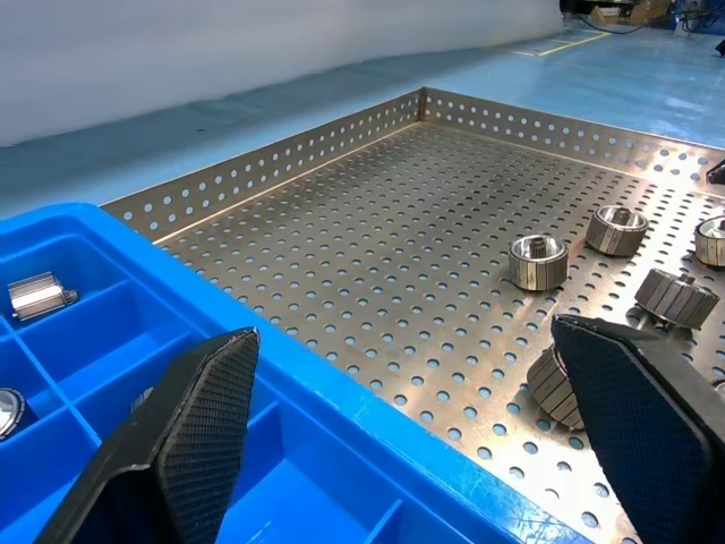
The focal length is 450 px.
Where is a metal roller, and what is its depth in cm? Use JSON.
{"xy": [537, 257], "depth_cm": 28.9}
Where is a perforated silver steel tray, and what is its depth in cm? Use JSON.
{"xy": [364, 231], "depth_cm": 35.3}
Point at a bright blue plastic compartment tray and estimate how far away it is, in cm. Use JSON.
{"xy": [321, 459], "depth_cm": 16.5}
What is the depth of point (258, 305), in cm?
28.2
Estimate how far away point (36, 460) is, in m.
0.16
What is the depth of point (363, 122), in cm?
48.5
